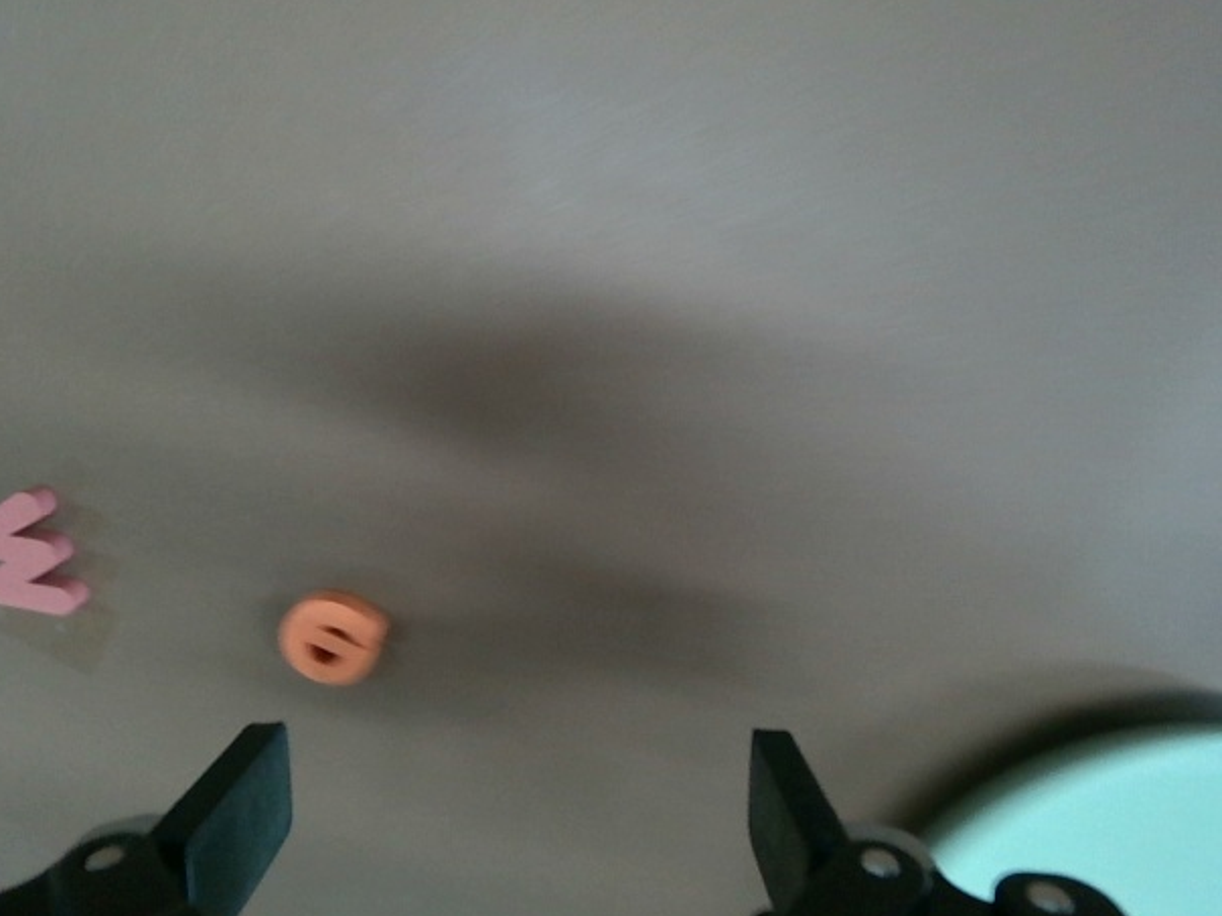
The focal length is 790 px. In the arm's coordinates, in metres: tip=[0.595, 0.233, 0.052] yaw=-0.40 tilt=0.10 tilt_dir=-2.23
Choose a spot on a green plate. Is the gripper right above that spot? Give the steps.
Green plate: at (1119, 846)
Spot straight below the gripper: (543, 627)
Gap right in the image ≈ 0.169 m
Gap up in the image ≈ -0.070 m
Image right, in the arm's axes = (cos(yaw), sin(yaw)) = (cos(-0.40), sin(-0.40)) = (0.921, -0.389)
Image up, in the arm's axes = (-sin(yaw), cos(yaw)) = (0.389, 0.921)
Move = gap right × image right + gap up × image up = 0.169 × (0.921, -0.389) + (-0.070) × (0.389, 0.921) = (0.128, -0.130) m
Goal = tip + move = (0.595, 0.233) + (0.128, -0.130) = (0.723, 0.103) m
Length of the move = √(0.128² + (-0.130)²) = 0.182 m
Lined up (within 0.02 m)? 0.182 ≥ 0.02, so no
